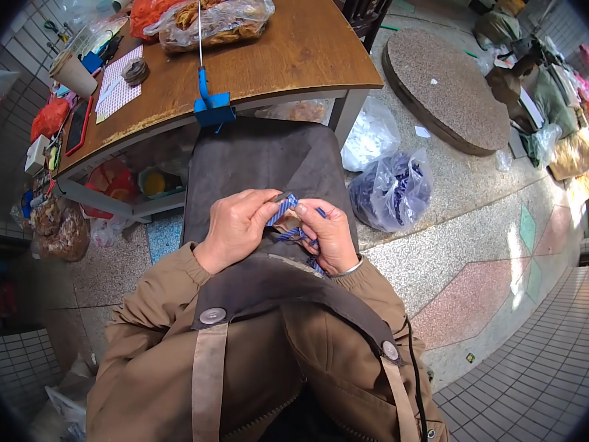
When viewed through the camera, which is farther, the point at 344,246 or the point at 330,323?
the point at 344,246

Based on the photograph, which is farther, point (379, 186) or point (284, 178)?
point (379, 186)

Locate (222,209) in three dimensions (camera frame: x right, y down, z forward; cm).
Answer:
(-9.2, -1.4, 28.1)

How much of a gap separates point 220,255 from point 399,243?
3.118 ft

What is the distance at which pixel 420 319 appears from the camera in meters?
0.949

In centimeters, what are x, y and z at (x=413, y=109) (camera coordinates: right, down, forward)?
(70.0, -65.4, 107.7)

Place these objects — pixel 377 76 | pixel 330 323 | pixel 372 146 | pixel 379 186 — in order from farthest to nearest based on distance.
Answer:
1. pixel 372 146
2. pixel 379 186
3. pixel 377 76
4. pixel 330 323

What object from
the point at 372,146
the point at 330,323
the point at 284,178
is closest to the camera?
the point at 330,323

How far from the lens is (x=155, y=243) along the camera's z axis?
1.006m

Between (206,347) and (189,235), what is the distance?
33.4cm

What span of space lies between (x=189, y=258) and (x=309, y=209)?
179 mm

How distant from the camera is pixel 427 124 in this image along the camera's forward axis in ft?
3.526

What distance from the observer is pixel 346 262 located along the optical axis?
315mm

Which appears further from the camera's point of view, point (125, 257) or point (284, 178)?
point (125, 257)

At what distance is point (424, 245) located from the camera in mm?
1009

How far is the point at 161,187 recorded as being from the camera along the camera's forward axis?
0.826 metres

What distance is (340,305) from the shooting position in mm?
182

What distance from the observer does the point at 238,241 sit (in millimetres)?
281

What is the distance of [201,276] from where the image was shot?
27.4 cm

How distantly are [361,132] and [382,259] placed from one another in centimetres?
60.5

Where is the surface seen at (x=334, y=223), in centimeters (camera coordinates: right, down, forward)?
(5.6, 0.4, 31.2)

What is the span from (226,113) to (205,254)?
24.8cm

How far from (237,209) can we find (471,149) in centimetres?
141.9
